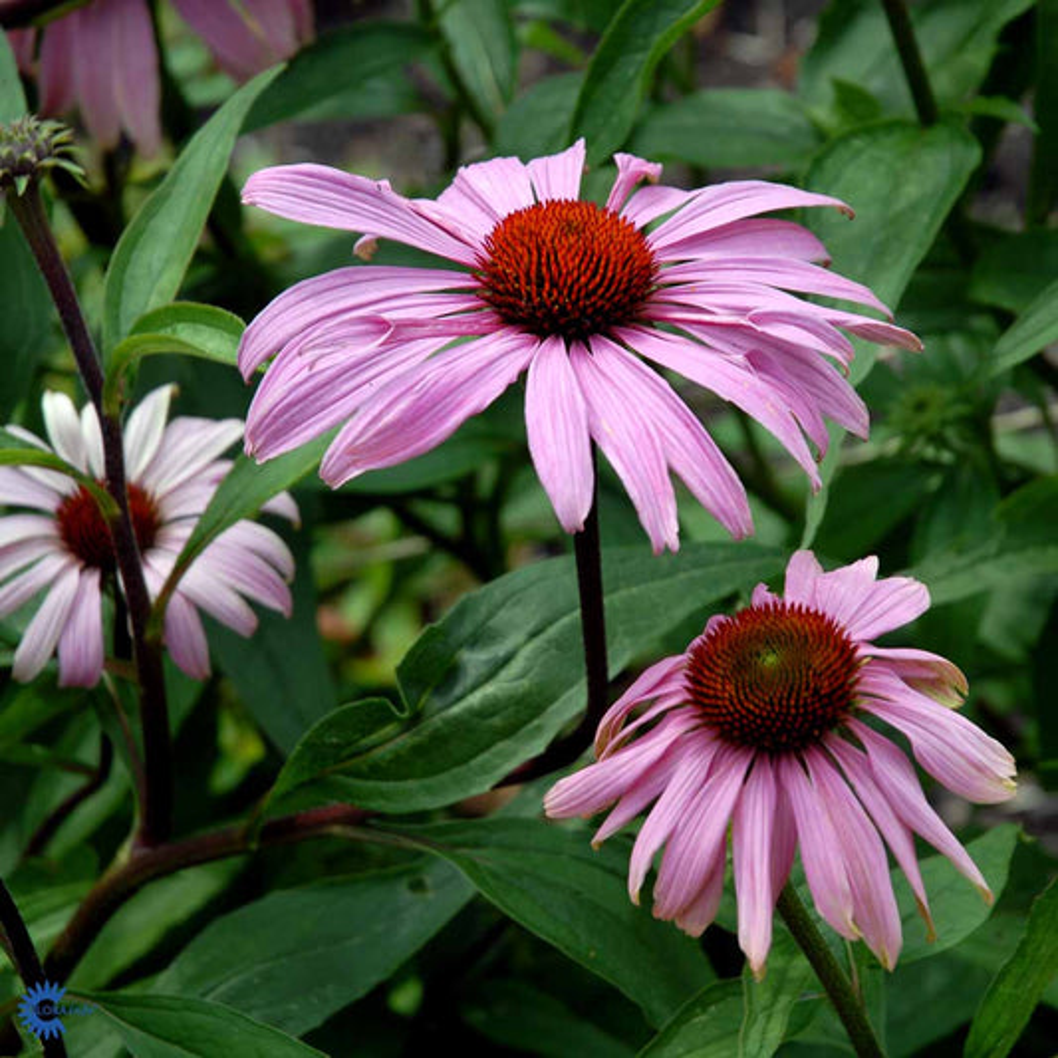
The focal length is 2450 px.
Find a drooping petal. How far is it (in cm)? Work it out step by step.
Pixel: (350, 207)
Opposite edges: (251, 177), (475, 247)
Size in the image = √((475 − 251)² + (247 − 177)²) = 235 px
Real size ≈ 3.9 cm
Distance from the camera = focal length × real size / size in the image = 2450 × 3.9 / 235 = 40.7 cm
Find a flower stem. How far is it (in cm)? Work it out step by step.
Pixel: (122, 527)
Opposite edges: (32, 181), (169, 830)
Size in the image = √((169 − 32)² + (830 − 181)²) = 663 px
Real size ≈ 11.9 cm
Distance from the camera = focal length × real size / size in the image = 2450 × 11.9 / 663 = 44.0 cm
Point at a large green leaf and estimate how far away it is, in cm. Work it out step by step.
Pixel: (525, 667)
Opposite edges: (330, 794), (755, 544)
Size in the image = √((755 − 330)² + (794 − 544)²) = 493 px
Real size ≈ 9.0 cm
Distance from the camera = focal length × real size / size in the image = 2450 × 9.0 / 493 = 44.7 cm
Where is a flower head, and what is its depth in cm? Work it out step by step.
Pixel: (556, 328)
Opposite edges: (259, 316), (914, 340)
Size in the image = √((914 − 259)² + (340 − 316)²) = 655 px
Real size ≈ 10.5 cm
Distance from the camera = focal length × real size / size in the image = 2450 × 10.5 / 655 = 39.3 cm
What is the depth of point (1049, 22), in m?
0.54
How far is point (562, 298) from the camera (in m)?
0.39
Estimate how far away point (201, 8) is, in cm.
58.6
